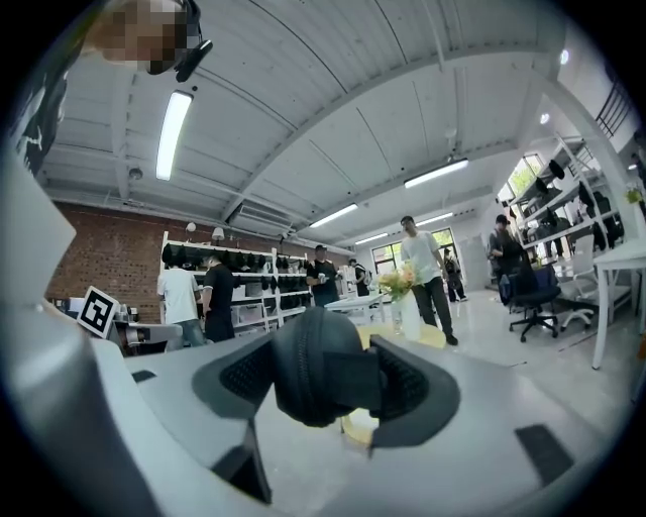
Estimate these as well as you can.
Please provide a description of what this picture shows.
A fisheye view from a gripper shows a bright workshop-like room in which several people are standing near shelves and tables, with a vase of flowers behind a dark rounded object in the foreground.

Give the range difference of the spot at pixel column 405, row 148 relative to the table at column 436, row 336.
~1.56 m

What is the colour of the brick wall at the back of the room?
Reddish brown

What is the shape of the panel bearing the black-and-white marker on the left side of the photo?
Square

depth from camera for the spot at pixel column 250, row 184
~2.21 m

